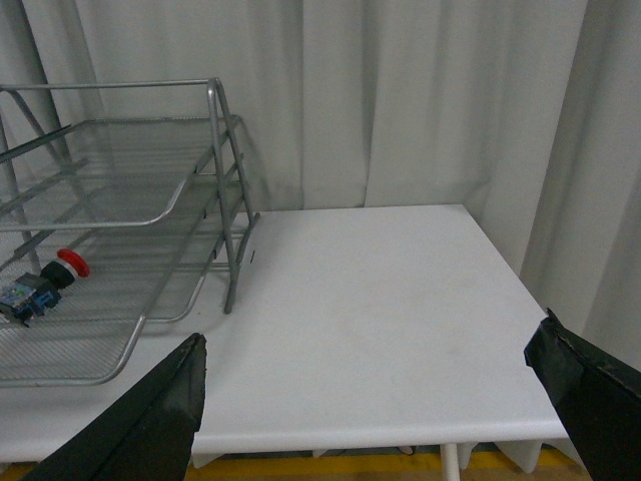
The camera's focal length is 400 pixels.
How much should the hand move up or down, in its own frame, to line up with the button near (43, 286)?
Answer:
down by 15.4 centimetres
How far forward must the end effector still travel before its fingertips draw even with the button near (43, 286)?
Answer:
about 23.1 centimetres
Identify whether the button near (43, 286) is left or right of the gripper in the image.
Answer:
left
